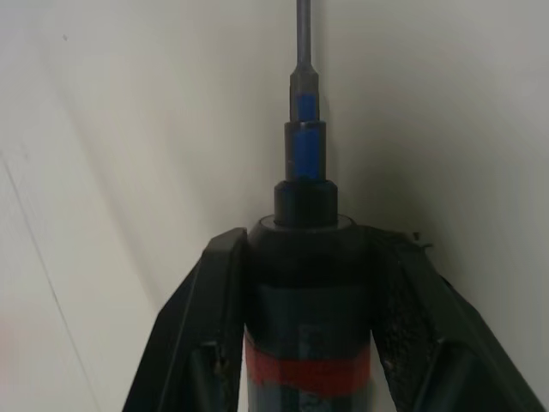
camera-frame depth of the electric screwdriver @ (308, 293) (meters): 0.075
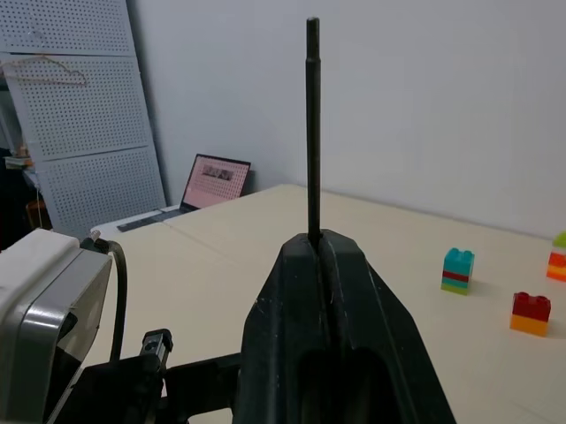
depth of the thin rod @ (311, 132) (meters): 0.086
